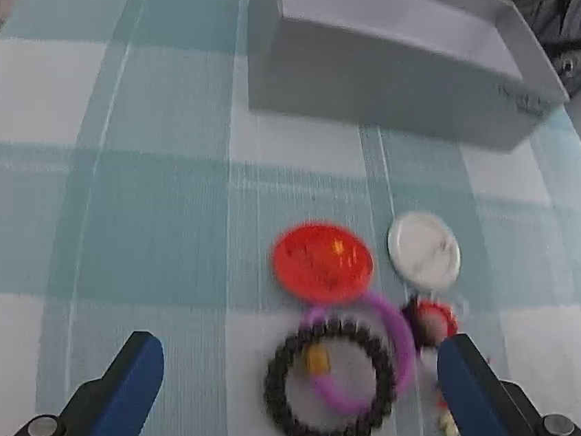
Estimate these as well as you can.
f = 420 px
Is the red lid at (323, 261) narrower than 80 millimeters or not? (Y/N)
Y
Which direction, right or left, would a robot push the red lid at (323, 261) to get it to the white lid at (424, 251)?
right
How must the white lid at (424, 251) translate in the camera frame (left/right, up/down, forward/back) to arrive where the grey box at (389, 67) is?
left: 20 millimeters, up: 89 millimeters and back: 16 millimeters
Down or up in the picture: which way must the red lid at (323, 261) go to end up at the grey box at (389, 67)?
up
